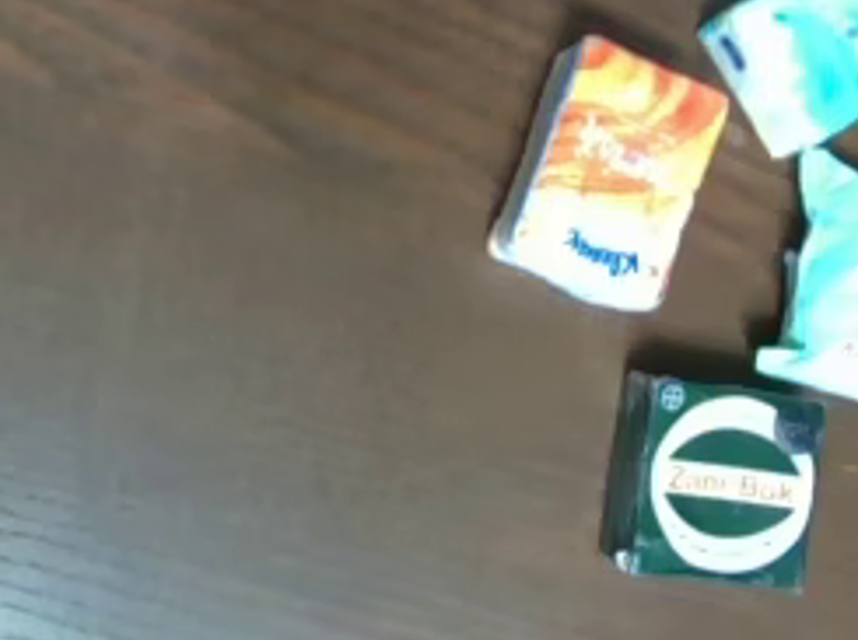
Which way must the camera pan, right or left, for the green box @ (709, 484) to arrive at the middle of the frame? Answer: right
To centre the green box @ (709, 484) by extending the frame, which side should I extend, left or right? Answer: right
